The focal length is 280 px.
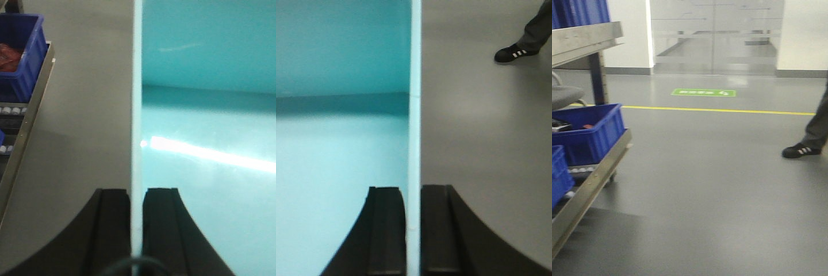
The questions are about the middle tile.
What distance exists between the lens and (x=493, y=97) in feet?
4.603

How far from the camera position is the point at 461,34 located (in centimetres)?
138.0

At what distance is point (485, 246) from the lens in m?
0.077

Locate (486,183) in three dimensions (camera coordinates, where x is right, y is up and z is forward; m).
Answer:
(0.324, -0.206, 1.294)

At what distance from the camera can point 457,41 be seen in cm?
139.8

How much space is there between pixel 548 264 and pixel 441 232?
1.302m

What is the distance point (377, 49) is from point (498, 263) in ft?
0.748

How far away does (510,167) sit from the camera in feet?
4.379

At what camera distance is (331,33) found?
9.51 inches

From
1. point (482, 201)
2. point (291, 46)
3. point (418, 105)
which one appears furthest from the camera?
point (482, 201)

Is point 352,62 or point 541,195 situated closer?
point 352,62

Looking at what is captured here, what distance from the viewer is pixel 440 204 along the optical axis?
99mm

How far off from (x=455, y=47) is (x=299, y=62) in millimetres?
1243

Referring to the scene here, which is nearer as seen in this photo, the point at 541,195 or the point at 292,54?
the point at 292,54

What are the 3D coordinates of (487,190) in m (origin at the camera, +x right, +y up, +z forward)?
(0.327, -0.235, 1.286)

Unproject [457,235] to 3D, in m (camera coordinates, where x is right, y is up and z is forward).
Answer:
(0.013, -0.029, 0.084)

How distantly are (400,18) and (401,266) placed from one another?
0.199 meters

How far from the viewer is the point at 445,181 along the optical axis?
1.305 metres

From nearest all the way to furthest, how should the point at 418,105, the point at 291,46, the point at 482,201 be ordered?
the point at 418,105
the point at 291,46
the point at 482,201

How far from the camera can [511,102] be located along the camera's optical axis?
140.0 centimetres

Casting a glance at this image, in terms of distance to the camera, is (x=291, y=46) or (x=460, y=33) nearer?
(x=291, y=46)

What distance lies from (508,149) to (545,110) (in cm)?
31.5
